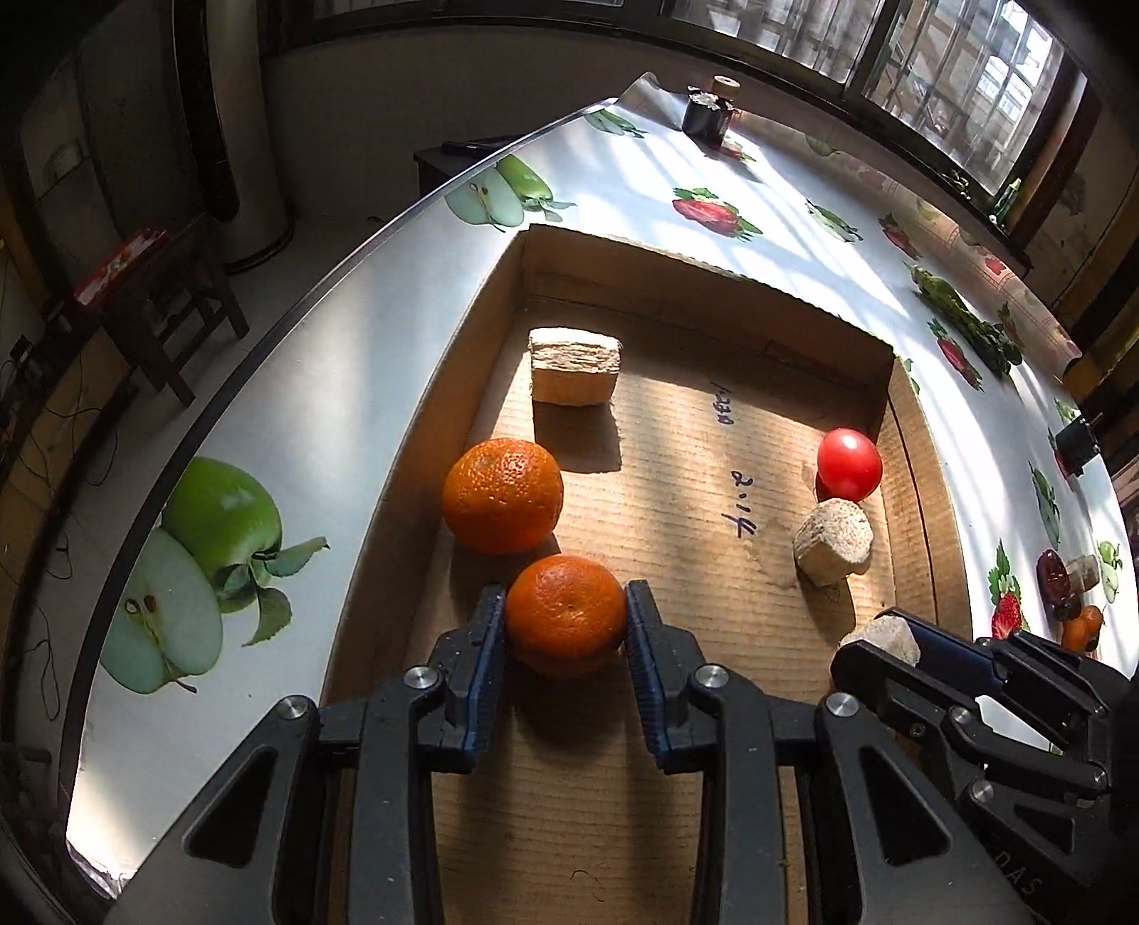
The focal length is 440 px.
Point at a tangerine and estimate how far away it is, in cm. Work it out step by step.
Pixel: (504, 489)
Edge pixels: (443, 496), (563, 496)
Apparent size = 563 - 443 = 120 px
Actual size ≈ 3.4 cm
Distance = focal length * actual size / apparent size = 440 * 3.4 / 120 = 12.5 cm
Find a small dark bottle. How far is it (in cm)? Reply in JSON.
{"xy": [702, 117], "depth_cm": 37.6}
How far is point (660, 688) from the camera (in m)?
0.076
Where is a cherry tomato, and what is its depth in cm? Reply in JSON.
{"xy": [848, 454], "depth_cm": 14.9}
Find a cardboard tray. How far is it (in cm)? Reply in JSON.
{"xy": [567, 827], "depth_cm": 9.8}
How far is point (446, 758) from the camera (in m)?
0.064
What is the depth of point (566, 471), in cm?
15.3
